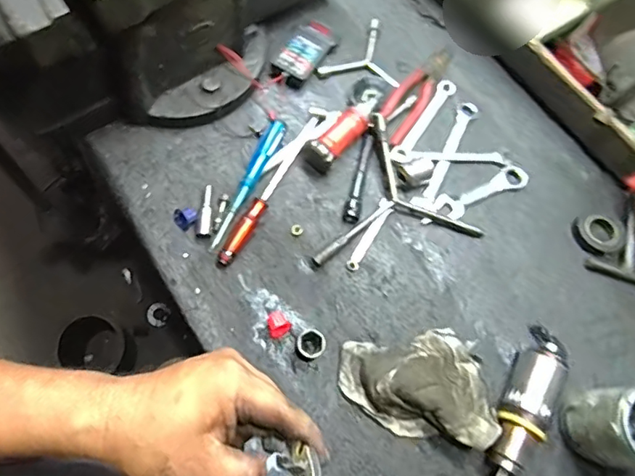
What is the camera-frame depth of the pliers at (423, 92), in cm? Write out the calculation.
Edges: (451, 55), (389, 142)
Actual span parallel to the image plane ~ 15.4 cm
Apparent span = sqrt((451 - 389)**2 + (142 - 55)**2) = 107 px
Focal length ~ 520 px
Depth = focal length * actual span / apparent span = 520 * 15.4 / 107 = 74.8 cm
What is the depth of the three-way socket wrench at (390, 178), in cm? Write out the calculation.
Edges: (311, 263), (483, 232)
Actual span parallel to the image plane ~ 22.4 cm
Apparent span = sqrt((483 - 311)**2 + (263 - 232)**2) = 175 px
Depth = focal length * actual span / apparent span = 520 * 22.4 / 175 = 66.6 cm
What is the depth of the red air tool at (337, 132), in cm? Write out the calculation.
Edges: (309, 164), (376, 98)
Actual span parallel to the image plane ~ 12.8 cm
Apparent span = sqrt((376 - 309)**2 + (164 - 98)**2) = 94 px
Depth = focal length * actual span / apparent span = 520 * 12.8 / 94 = 70.8 cm
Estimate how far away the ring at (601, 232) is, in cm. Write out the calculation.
Edges: (572, 233), (625, 233)
Actual span parallel to the image plane ~ 6.8 cm
Apparent span = 625 - 572 = 53 px
Depth = focal length * actual span / apparent span = 520 * 6.8 / 53 = 66.7 cm
